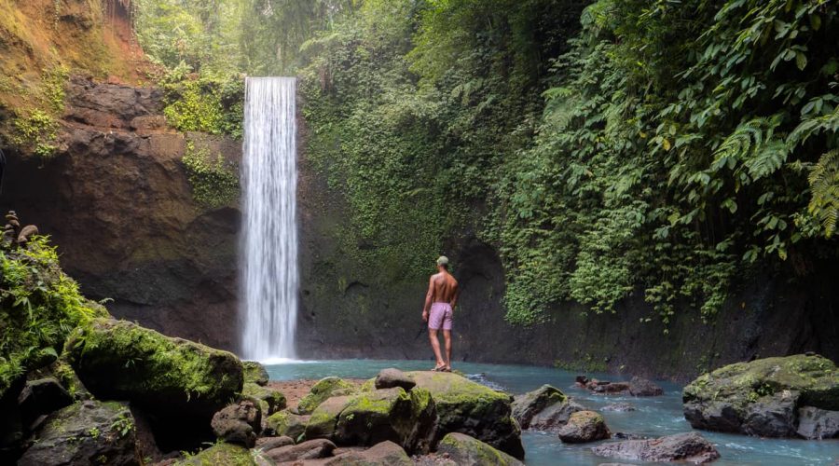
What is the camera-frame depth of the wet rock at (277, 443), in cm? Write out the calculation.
Edges: (255, 445), (294, 442)
Real span parallel to the image plane ≈ 32.5 cm
Span in the image = √((294 − 255)² + (445 − 442)²) = 39 px
Focal length ≈ 700 px
Depth = focal length × real span ÷ span in the image = 700 × 32.5 ÷ 39 = 583.3 cm
